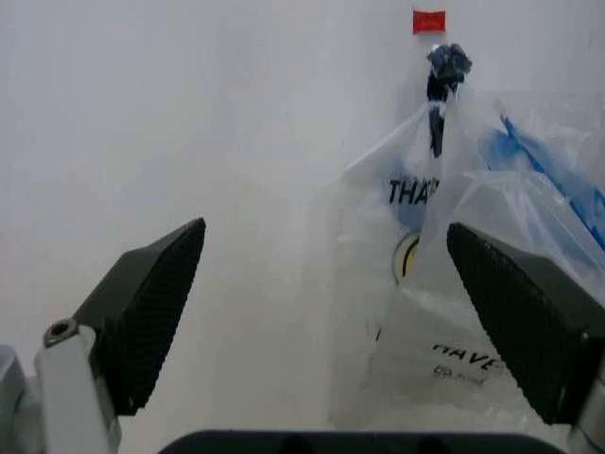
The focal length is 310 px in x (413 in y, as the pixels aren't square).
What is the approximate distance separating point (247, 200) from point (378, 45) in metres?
0.261

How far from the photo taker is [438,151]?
1.460 ft

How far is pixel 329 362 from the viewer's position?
1.516 feet

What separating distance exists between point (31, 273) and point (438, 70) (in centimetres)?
63.2

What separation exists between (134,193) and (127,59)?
14.0 cm

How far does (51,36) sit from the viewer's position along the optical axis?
41.3 centimetres

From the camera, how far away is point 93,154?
1.436 feet

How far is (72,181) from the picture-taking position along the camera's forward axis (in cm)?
44.0

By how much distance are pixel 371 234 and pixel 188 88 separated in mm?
308

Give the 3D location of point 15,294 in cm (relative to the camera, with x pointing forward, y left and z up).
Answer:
(45.6, 42.1, -7.2)

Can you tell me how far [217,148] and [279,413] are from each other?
33.7 cm

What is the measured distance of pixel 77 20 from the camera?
0.413m

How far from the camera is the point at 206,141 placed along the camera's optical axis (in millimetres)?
449

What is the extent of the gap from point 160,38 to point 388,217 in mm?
377

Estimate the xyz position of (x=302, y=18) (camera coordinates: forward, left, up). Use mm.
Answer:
(439, -5, 227)

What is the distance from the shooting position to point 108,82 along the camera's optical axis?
42.7cm

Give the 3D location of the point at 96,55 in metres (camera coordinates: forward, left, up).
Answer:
(0.421, 0.279, 0.180)

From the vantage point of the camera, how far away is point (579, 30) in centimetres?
48.1
